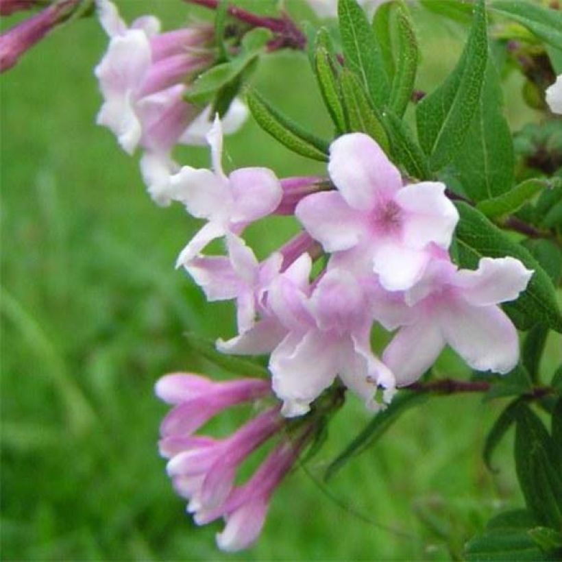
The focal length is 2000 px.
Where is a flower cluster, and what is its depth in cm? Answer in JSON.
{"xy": [353, 277], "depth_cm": 19.2}
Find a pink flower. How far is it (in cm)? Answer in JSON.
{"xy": [377, 215], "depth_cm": 19.4}
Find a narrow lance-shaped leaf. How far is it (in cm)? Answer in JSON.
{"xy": [486, 144], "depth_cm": 22.6}
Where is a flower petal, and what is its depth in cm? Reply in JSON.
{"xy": [303, 370], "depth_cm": 19.8}
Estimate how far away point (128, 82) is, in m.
0.238
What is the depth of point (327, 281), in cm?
19.2
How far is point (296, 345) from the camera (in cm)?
19.9
